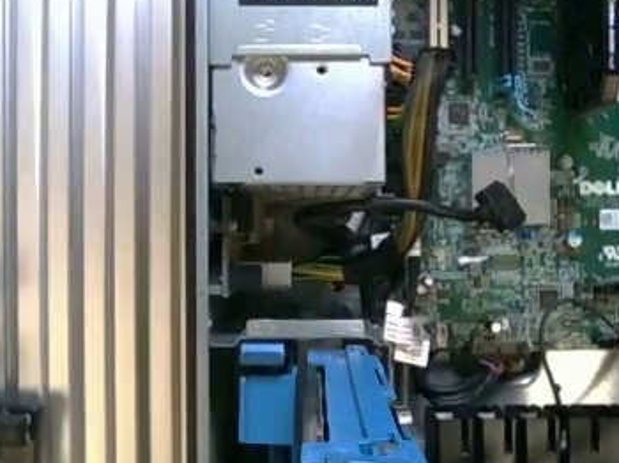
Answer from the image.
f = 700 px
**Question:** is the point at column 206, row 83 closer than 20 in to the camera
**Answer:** yes

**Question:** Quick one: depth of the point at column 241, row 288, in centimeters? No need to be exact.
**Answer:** The point at column 241, row 288 sits about 28 cm away.

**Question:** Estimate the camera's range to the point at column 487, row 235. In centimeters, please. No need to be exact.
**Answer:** Maybe 40 cm.

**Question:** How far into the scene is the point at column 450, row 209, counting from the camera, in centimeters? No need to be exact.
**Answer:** 31 cm or so.

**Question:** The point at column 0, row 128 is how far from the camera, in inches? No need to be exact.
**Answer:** 17 in or so.

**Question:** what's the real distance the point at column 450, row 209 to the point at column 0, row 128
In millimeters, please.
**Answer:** That's roughly 280 mm.

